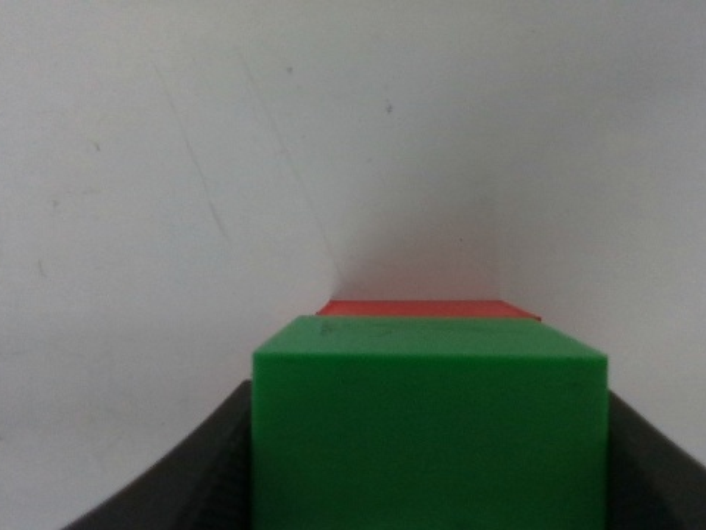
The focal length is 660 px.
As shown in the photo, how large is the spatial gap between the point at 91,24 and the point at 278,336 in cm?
11.5

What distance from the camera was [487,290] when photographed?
182mm

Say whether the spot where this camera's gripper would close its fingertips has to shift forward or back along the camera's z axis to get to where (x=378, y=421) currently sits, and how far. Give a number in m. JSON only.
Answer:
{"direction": "back", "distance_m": 0.031}

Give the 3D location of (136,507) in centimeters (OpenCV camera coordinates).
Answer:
(-2.6, 2.9, 7.9)

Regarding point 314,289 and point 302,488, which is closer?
point 302,488

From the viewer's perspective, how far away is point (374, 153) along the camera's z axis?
18.1cm

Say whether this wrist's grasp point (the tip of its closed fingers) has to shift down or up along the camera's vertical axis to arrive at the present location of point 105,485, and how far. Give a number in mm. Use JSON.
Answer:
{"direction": "down", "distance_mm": 26}

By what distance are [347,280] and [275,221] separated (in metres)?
0.03

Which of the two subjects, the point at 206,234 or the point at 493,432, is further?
the point at 206,234

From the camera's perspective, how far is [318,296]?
0.18 metres

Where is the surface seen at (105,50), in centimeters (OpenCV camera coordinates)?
(-6.6, -5.7, 18.0)

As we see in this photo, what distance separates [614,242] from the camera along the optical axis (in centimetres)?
18.3

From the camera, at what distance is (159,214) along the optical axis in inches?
7.06

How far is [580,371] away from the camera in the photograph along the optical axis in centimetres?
8.8

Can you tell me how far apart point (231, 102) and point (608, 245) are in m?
0.11

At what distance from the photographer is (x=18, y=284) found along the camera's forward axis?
17.9 cm

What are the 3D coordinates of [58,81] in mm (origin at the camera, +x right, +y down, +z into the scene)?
(-78, -48, 179)

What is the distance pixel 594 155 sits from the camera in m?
0.18

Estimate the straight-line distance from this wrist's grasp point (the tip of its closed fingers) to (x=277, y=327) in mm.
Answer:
71

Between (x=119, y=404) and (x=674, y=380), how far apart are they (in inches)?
5.97

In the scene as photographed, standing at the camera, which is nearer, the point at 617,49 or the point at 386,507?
the point at 386,507

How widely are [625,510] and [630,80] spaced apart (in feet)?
0.43

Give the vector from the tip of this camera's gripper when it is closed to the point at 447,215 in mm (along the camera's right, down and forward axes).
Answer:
(15, -46, 63)

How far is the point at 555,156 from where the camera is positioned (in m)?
0.18

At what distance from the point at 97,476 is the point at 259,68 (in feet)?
0.39
